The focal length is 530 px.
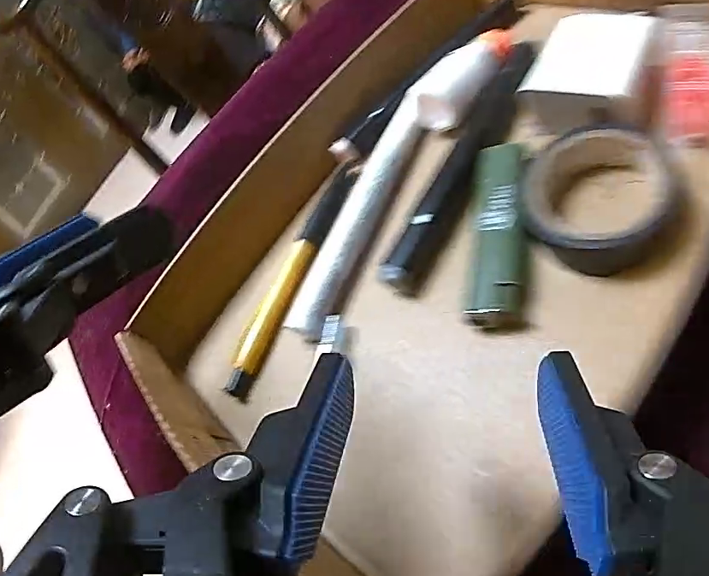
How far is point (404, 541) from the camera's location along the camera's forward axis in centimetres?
15.4

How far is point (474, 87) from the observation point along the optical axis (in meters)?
0.222

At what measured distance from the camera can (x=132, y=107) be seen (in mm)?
2803

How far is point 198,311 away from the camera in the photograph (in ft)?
0.860

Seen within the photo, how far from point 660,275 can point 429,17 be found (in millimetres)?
211

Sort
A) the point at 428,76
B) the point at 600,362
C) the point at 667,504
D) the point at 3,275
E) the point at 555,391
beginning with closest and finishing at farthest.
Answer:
the point at 667,504
the point at 555,391
the point at 600,362
the point at 3,275
the point at 428,76

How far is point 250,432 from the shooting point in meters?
0.210

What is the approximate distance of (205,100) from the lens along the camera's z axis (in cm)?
87.7

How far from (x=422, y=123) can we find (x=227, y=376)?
0.481ft

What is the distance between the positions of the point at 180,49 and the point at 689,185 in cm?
87.4

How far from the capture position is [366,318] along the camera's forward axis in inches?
8.19

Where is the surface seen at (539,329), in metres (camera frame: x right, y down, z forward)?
(0.060, 0.014, 0.166)

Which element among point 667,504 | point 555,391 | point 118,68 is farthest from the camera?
point 118,68

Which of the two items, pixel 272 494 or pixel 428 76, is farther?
pixel 428 76

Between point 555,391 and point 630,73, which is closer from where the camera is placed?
point 555,391

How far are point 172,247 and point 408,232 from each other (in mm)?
92

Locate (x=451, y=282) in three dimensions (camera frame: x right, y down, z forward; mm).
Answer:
(36, -2, 195)

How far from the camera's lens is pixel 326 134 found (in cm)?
27.1

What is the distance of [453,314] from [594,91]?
98 mm

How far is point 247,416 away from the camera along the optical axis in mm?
216

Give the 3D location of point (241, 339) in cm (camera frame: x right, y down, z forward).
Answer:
(-5.1, 2.3, 23.3)

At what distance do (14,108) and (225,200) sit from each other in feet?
9.341
